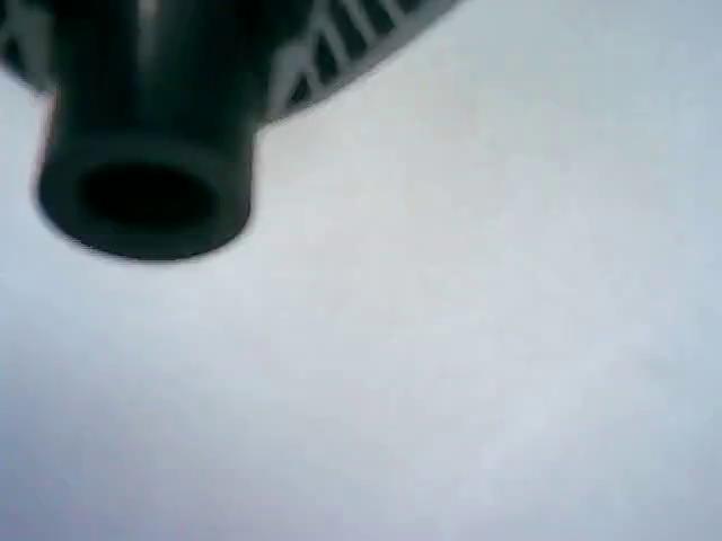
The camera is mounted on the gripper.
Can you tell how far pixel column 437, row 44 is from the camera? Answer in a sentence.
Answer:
From the lens, pixel column 437, row 44 is about 172 millimetres away.
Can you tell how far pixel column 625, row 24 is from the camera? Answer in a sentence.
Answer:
From the lens, pixel column 625, row 24 is about 171 millimetres away.
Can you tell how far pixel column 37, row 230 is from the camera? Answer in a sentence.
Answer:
From the lens, pixel column 37, row 230 is about 191 millimetres away.
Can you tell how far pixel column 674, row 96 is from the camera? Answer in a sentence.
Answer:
From the lens, pixel column 674, row 96 is about 180 millimetres away.
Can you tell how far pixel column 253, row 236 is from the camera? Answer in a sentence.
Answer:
From the lens, pixel column 253, row 236 is about 193 millimetres away.
